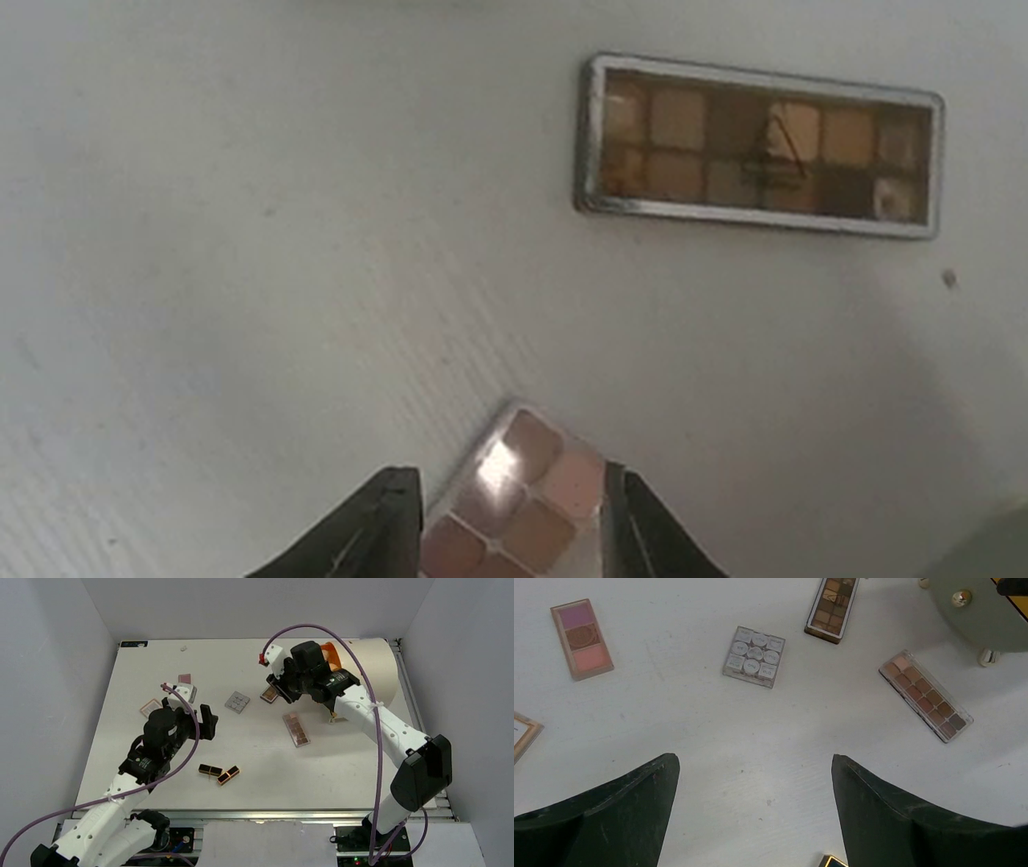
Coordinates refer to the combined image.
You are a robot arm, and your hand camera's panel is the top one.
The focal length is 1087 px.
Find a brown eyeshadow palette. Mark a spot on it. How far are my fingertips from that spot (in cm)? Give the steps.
Where the fingertips would meet: pixel (507, 487), depth ≈ 14.9 cm
Brown eyeshadow palette: pixel (761, 144), depth ≈ 36.6 cm
Forward = object depth − fingertip depth = 36.6 − 14.9 = 21.7 cm
Right of the fingertips ≈ 7.6 cm
Down from the fingertips ≈ -9.2 cm
Straight-line distance = √(forward² + right² + down²) = √(21.7² + 7.6² + (-9.2)²) = 24.8 cm
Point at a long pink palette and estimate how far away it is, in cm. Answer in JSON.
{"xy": [498, 546], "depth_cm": 35.2}
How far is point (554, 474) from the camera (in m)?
0.35
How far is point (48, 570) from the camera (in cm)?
32.3
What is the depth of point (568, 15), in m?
0.35
